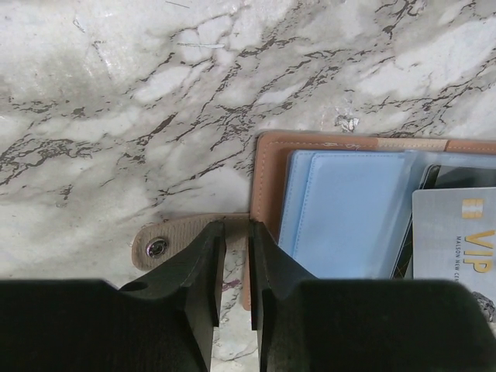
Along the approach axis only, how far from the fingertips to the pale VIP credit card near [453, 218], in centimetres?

About 0.7 cm.

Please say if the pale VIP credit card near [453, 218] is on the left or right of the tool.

Right, no doubt.

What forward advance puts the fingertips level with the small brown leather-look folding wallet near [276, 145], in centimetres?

It's 2.5 cm.

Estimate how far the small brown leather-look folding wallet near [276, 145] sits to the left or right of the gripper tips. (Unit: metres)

0.019 m to the right, approximately.

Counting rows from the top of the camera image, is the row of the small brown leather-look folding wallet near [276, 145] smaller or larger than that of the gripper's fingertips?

The row number is smaller for the small brown leather-look folding wallet near [276, 145].

